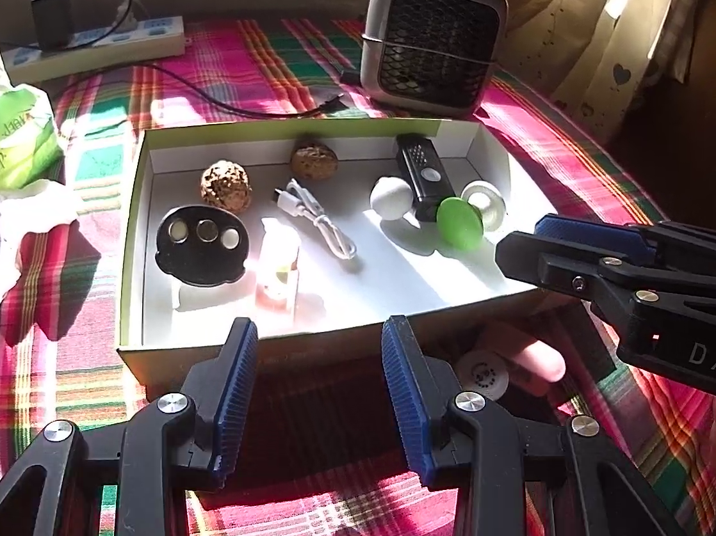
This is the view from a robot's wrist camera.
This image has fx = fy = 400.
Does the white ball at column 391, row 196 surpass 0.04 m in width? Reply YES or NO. NO
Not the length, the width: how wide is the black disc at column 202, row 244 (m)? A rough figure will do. about 0.05 m
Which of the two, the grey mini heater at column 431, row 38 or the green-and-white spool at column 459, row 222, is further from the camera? the grey mini heater
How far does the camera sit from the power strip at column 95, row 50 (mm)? about 336 mm
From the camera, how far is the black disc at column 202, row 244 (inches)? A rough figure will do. about 7 in
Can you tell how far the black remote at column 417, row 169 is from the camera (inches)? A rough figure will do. about 9 in
